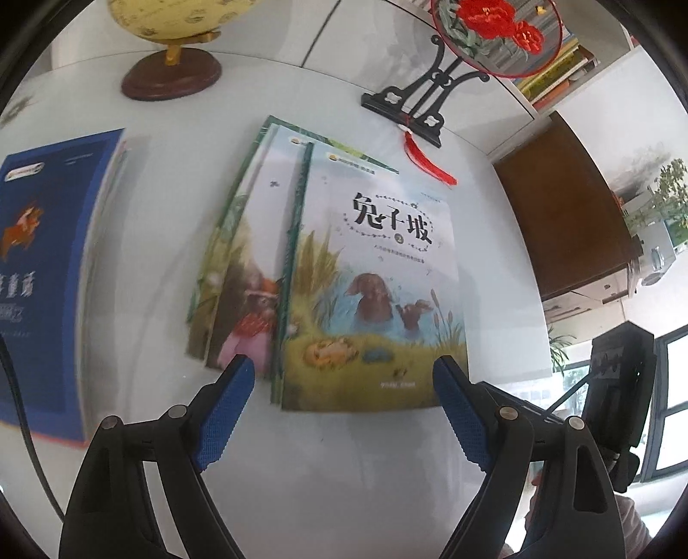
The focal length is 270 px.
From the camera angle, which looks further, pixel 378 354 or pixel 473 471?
pixel 473 471

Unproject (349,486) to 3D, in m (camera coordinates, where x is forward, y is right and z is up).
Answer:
(0.164, 0.006, -0.157)

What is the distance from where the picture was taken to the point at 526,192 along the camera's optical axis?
466 mm

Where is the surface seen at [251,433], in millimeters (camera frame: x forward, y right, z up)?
(150, -60, -98)

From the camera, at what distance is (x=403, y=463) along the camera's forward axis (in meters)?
0.189

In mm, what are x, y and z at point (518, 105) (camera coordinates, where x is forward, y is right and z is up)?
(365, 376, 384)

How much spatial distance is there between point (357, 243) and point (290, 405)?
0.420 feet

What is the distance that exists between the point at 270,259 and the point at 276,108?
0.211m

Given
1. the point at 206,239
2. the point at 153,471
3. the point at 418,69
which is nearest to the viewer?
the point at 153,471

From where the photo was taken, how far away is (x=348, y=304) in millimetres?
183

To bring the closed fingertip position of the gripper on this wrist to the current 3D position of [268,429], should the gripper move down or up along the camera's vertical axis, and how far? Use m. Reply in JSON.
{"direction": "down", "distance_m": 0.063}

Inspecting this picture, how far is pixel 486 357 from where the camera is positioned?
0.922 feet

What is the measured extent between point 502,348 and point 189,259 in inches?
14.62

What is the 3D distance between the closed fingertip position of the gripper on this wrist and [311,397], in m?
0.042

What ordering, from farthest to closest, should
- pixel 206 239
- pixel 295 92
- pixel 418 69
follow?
1. pixel 418 69
2. pixel 295 92
3. pixel 206 239

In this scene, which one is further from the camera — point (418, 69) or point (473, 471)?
point (418, 69)

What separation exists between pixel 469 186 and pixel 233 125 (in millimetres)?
383

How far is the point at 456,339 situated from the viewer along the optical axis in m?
0.220

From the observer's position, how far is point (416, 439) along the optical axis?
0.203 m

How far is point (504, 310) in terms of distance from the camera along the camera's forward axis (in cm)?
33.1

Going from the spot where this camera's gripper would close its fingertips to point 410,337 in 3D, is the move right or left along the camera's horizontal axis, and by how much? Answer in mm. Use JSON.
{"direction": "right", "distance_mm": 54}

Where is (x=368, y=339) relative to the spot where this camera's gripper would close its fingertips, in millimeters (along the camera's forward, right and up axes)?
(50, 19, -2)

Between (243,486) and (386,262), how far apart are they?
202mm

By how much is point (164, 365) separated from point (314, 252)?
0.130m

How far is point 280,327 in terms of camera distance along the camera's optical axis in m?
0.161

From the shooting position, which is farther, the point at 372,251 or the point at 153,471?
the point at 372,251

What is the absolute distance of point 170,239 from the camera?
165mm
